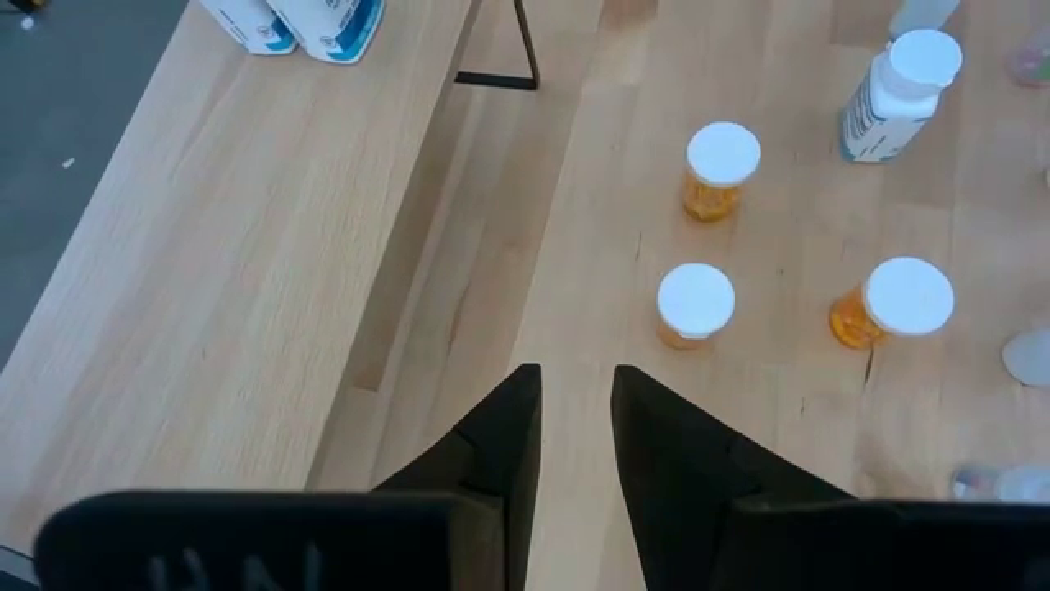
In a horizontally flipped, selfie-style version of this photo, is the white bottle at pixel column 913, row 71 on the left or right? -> left
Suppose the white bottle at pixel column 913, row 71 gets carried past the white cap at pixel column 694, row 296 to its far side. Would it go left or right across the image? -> left
